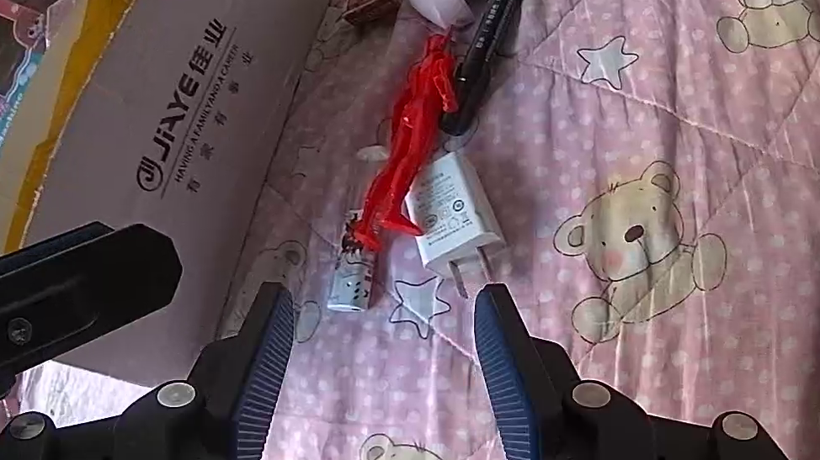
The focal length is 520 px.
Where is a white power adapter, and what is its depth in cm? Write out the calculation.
Pixel: (449, 208)
Endpoints: (417, 242), (491, 209)
Apparent size = sqrt((491 - 417)^2 + (242 - 209)^2) = 81 px
Actual size ≈ 3.2 cm
Depth = focal length * actual size / apparent size = 520 * 3.2 / 81 = 20.5 cm
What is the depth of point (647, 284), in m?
0.162
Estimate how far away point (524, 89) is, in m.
0.232
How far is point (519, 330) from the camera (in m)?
0.099
